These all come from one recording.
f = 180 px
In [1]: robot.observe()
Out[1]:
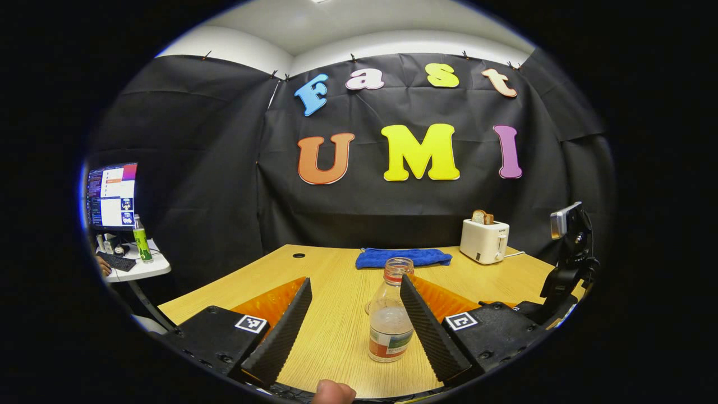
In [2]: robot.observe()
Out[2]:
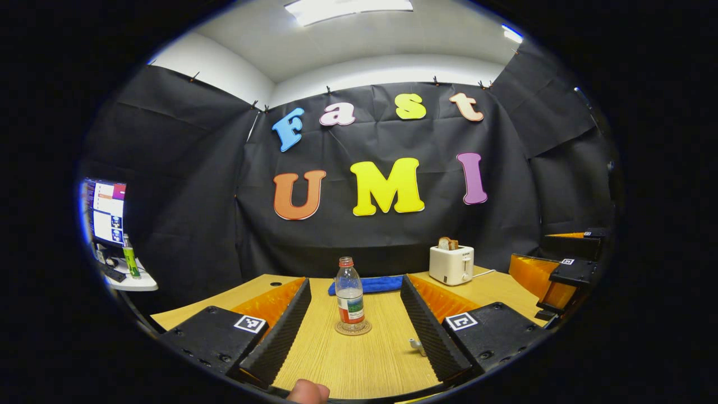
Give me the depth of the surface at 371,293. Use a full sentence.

Looking through the camera, the surface at 371,293 is about 0.558 metres away.

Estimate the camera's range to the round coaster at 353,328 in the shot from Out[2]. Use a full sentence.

The camera is separated from the round coaster at 353,328 in the shot from Out[2] by 0.313 metres.

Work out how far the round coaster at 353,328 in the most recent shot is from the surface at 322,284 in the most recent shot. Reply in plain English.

Straight-line distance, the round coaster at 353,328 in the most recent shot to the surface at 322,284 in the most recent shot: 0.372 metres.

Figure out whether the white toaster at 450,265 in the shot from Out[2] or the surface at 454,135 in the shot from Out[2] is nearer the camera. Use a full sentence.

Of the surface at 454,135 in the shot from Out[2] and the white toaster at 450,265 in the shot from Out[2], the one in front from the camera's view is the white toaster at 450,265 in the shot from Out[2].

